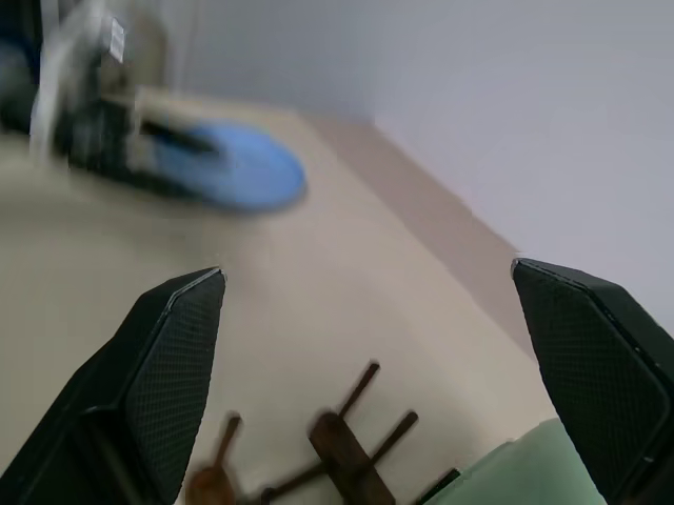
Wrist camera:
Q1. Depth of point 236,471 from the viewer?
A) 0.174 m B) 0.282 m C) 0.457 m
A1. B) 0.282 m

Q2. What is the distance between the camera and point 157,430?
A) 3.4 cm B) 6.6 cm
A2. B) 6.6 cm

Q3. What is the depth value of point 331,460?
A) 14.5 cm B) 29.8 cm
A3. B) 29.8 cm

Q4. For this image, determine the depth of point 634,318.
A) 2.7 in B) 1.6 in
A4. A) 2.7 in

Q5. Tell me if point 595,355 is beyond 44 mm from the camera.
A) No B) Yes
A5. B) Yes

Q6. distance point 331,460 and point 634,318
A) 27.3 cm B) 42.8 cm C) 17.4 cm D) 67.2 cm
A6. A) 27.3 cm

